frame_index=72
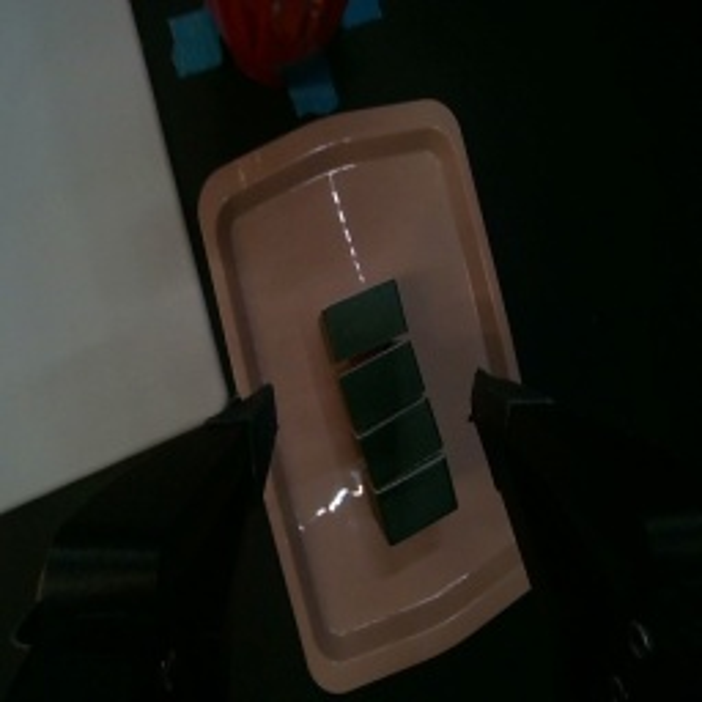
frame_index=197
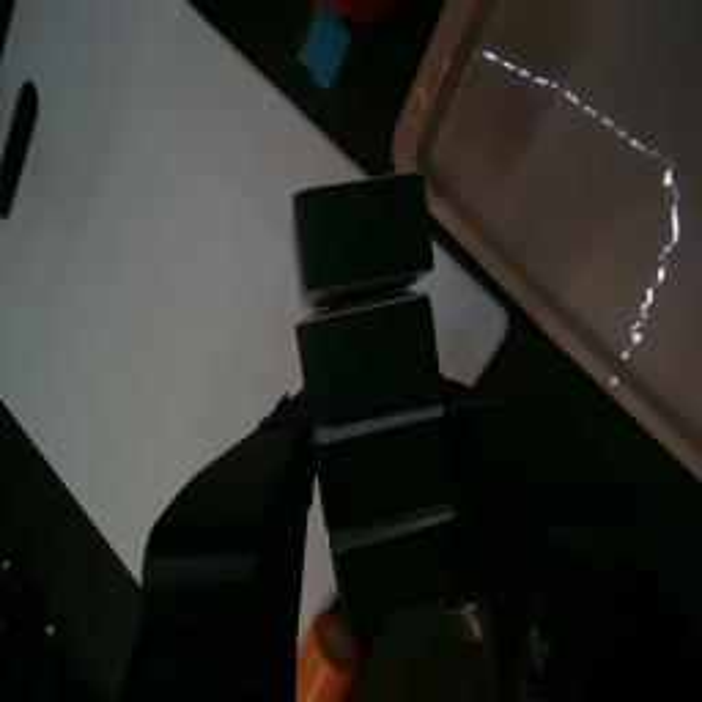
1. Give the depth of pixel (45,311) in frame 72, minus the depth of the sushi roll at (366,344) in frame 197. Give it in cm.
10.9 centimetres
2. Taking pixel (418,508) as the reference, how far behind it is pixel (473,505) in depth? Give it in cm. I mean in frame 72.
3.5 centimetres
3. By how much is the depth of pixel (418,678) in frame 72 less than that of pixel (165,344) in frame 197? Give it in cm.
5.1 centimetres
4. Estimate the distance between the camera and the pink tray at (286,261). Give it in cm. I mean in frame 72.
24.1 centimetres
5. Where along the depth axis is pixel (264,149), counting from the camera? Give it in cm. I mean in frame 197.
26.1 centimetres
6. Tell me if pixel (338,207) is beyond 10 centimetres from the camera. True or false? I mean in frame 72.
true
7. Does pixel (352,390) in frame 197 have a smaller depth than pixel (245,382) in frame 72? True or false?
true
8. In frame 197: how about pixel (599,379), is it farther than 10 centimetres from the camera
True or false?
true
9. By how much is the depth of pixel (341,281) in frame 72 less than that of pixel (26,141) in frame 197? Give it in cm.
6.6 centimetres
